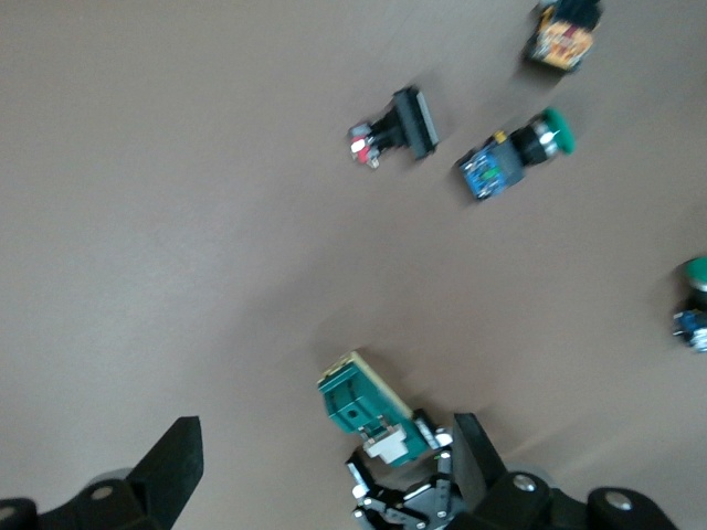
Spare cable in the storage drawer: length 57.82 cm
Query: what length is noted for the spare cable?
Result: The spare cable is noted as 57.82 cm long.
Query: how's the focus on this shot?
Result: Slightly soft, but usable.
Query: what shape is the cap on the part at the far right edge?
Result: It looks round, though the frame edge cuts it off.
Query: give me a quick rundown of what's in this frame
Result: Several small electrical-looking parts are scattered on a plain grey-beige surface, mostly toward the right side. Black gripper parts show along the bottom edge, next to a teal block-like component with a white piece on it.
Query: Measure the straight-line distance from the spot at (590,246) to the switch at (363,405). Report lengths in inches. Tell me briefly.
Result: Best guess: 9.3 inches.
Query: If you measured straight from the spot at (352,275) to the spot at (156,194) with a ruler, what would you get? Report lengths in inches. Tell me briefly.
Result: ~7.2 inches
Query: I want to know how far the spot at (147,123) is from the camera. Report lengths in inches. Answer in a sentence.
Result: It's 13.5 inches away.
Query: Camera distance of the switch at (363,405)? Report lengths in inches. Answer in a sentence.
Result: I'd estimate 14.9 inches.
